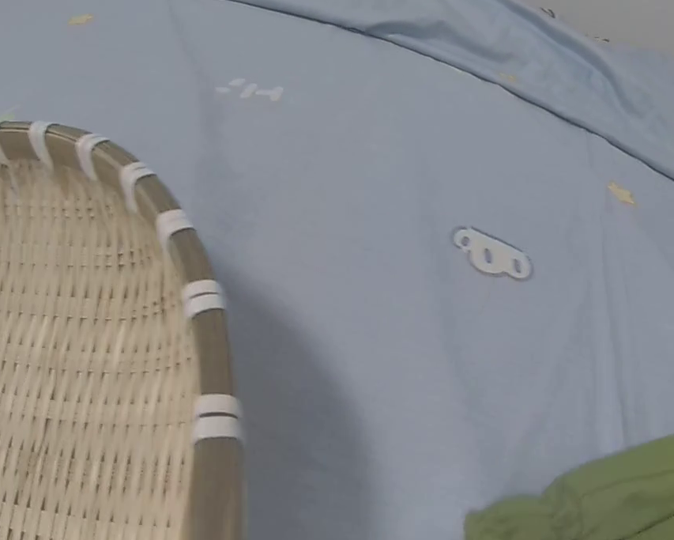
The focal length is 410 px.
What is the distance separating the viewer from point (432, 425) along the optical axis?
0.515 feet

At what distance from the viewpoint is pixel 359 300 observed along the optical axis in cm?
19.7

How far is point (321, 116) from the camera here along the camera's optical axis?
0.31 meters

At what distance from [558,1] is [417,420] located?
1463 mm

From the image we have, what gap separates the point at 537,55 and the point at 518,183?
9.84 inches

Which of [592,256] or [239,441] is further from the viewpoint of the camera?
[592,256]

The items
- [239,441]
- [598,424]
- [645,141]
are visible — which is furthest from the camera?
[645,141]

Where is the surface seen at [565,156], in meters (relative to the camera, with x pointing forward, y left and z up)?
(0.332, -0.197, 0.111)

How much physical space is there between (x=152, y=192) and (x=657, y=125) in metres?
0.52

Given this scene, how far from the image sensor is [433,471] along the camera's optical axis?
0.14m

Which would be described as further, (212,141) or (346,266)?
(212,141)

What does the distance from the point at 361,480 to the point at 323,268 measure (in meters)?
0.10

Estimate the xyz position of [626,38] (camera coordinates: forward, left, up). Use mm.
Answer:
(1046, -848, 811)

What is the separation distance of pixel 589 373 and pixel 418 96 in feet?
0.90

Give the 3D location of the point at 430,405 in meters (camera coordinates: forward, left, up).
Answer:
(0.163, -0.038, -0.057)

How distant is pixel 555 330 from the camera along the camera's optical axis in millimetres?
197

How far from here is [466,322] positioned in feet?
0.64

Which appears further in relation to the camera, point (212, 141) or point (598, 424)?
point (212, 141)

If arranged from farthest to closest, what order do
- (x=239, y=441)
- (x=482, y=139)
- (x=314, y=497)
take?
(x=482, y=139) > (x=314, y=497) > (x=239, y=441)

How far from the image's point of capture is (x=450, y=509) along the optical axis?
134 mm

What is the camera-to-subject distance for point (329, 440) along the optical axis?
0.496 ft

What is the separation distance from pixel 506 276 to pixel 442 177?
0.294 feet

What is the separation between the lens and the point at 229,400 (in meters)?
0.08
